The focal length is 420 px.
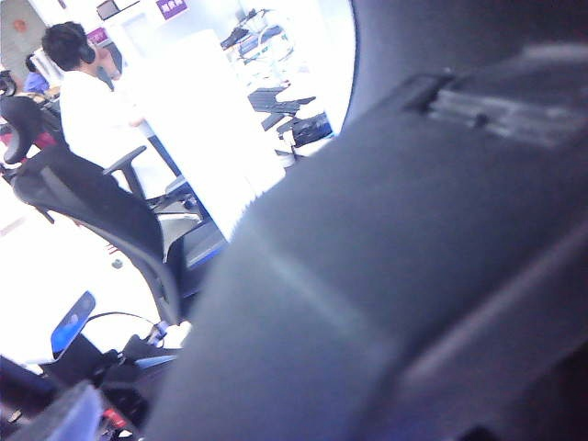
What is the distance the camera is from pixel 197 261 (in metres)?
0.832

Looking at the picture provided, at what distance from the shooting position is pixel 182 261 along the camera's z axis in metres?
0.859
